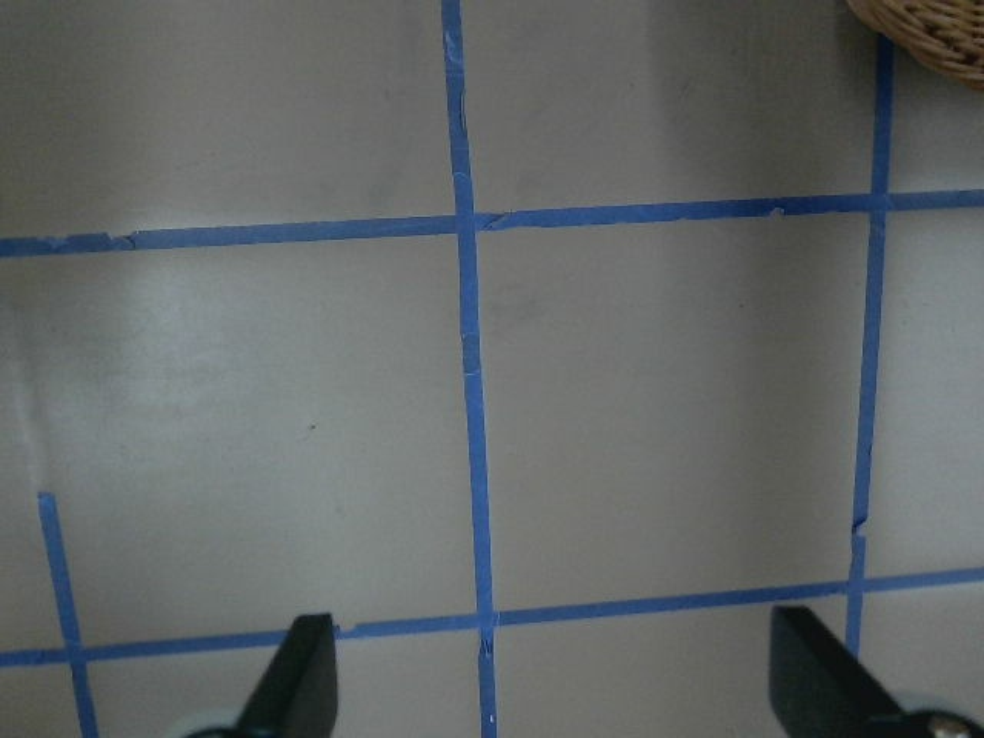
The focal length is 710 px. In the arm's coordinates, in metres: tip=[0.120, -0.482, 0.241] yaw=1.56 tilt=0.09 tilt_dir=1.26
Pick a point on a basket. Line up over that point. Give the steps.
Basket: pixel (941, 31)
Spot straight below the gripper: (483, 415)
Offset right in the picture ≈ 0.204 m
Offset up in the picture ≈ 0.182 m
Picture right, in the arm's axes = (cos(yaw), sin(yaw)) = (cos(1.56), sin(1.56)) = (0.011, 1.000)
Picture up, in the arm's axes = (-sin(yaw), cos(yaw)) = (-1.000, 0.011)
Move = offset right · picture right + offset up · picture up = 0.204 · (0.011, 1.000) + 0.182 · (-1.000, 0.011) = (-0.180, 0.206) m
Target = tip + move = (0.120, -0.482) + (-0.180, 0.206) = (-0.060, -0.276) m
Length of the move = √((-0.180)² + 0.206²) = 0.274 m
Lined up before moving (within 0.02 m)? 0.274 ≥ 0.02, so no
